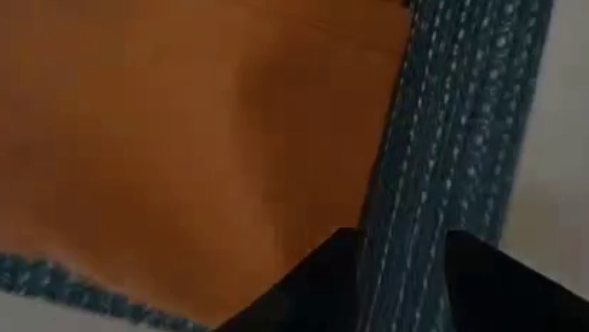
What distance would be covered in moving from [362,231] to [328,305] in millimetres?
61

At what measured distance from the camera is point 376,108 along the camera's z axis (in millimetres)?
129

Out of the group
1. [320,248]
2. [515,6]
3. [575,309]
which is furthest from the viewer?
[515,6]

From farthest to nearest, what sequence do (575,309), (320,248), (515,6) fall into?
(515,6) → (320,248) → (575,309)

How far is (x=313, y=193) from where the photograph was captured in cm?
13.0

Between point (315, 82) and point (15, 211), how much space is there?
0.095 meters

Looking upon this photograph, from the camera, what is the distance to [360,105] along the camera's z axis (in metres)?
0.129

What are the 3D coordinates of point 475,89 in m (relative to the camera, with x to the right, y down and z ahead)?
(0.052, -0.022, 0.127)

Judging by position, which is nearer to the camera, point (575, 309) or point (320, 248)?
point (575, 309)

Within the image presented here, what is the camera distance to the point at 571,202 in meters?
0.129

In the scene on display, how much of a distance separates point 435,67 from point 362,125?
0.027m

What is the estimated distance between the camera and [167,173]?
0.136 metres

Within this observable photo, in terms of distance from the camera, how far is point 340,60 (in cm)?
13.1

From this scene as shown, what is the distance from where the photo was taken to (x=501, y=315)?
6.9cm

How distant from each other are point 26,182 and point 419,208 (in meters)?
0.114

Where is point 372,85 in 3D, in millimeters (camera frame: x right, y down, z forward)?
(22, -23, 129)

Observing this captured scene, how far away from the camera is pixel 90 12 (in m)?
0.146

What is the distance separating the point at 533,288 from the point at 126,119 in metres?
0.116

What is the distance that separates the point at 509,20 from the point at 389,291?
0.277 feet

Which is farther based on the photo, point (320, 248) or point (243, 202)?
point (243, 202)

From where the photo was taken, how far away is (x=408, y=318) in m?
0.125

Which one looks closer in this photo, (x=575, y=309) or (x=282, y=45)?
(x=575, y=309)

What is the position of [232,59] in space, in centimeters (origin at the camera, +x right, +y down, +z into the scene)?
(-1.7, -3.0, 13.5)
